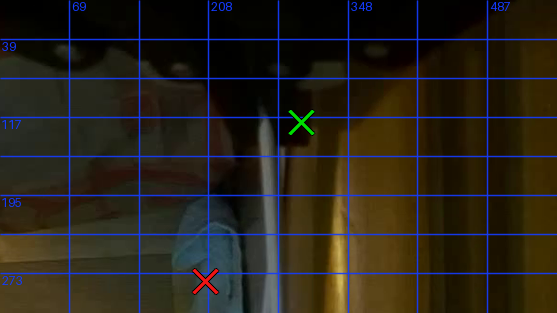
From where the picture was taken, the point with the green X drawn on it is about 16.0 cm away.
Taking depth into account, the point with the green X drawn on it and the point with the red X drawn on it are 36.5 cm apart.
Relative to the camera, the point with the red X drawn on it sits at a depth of 50.7 cm.
